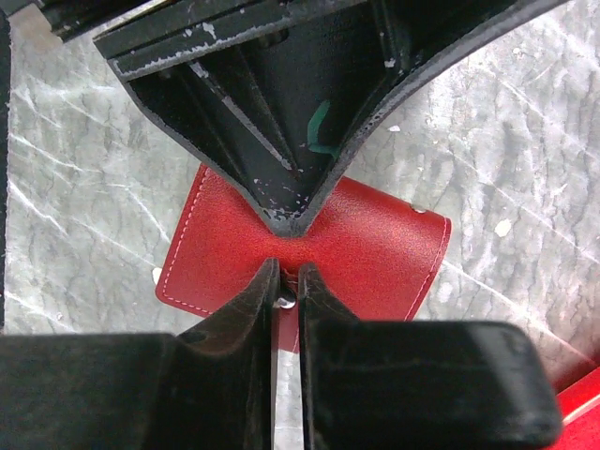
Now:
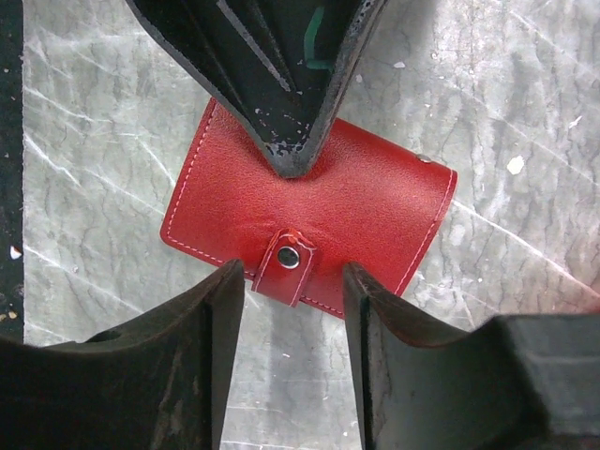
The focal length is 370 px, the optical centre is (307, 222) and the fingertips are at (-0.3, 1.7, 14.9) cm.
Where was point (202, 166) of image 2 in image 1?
[196, 225]
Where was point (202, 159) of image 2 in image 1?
[197, 218]
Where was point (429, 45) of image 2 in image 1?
[425, 111]
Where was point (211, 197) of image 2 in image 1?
[207, 255]
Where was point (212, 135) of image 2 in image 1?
[206, 194]
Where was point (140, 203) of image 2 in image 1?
[129, 254]
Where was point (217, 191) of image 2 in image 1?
[212, 249]
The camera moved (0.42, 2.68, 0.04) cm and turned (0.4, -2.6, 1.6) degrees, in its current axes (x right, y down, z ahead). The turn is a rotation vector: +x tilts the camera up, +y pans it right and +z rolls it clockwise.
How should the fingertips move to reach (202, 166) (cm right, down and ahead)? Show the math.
Match in image 1: (196, 225)
Lens distortion: small
Corrected for the turn = (196, 225) rotated by (-0.4, 2.6, -1.6) degrees = (214, 230)
Parallax in y = 230 - 166 = 64 px
Pixels from centre = 230 - 222 = 8 px
Depth = (focal length * move down - pixels from centre * move ahead) / parallax = (370 * 2.68 - 8 * 0.04) / 64 = (991.6 - 0.32) / 64 = 991.28 / 64 = 15.5 cm
Right of the camera = (x - centre x) * depth / focal length = (202 - 307) * 15.5 / 370 = -4.4 cm
Down from the camera = (y - centre y) * depth / focal length = (166 - 222) * 15.5 / 370 = -2.3 cm
From the fingertips = (right, down, depth) - fingertips = (-4.4, -2.3, 15.5) - (-0.3, 1.7, 14.9) = (-4.1, -4.0, 0.6) cm
Would the fingertips close on that exact spot? no
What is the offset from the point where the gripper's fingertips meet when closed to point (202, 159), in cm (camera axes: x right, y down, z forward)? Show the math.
Match in image 1: (197, 218)
Lens distortion: small
Corrected for the turn = (197, 218) rotated by (-0.4, 2.6, -1.6) degrees = (215, 223)
Parallax in y = 223 - 159 = 64 px
Pixels from centre = 223 - 222 = 1 px
Depth = (focal length * move down - pixels from centre * move ahead) / parallax = (370 * 2.68 - 1 * 0.04) / 64 = (991.6 - 0.04) / 64 = 991.56 / 64 = 15.5 cm
Right of the camera = (x - centre x) * depth / focal length = (202 - 307) * 15.5 / 370 = -4.4 cm
Down from the camera = (y - centre y) * depth / focal length = (159 - 222) * 15.5 / 370 = -2.6 cm
From the fingertips = (right, down, depth) - fingertips = (-4.4, -2.6, 15.5) - (-0.3, 1.7, 14.9) = (-4.1, -4.3, 0.6) cm
Would the fingertips close on that exact spot? no
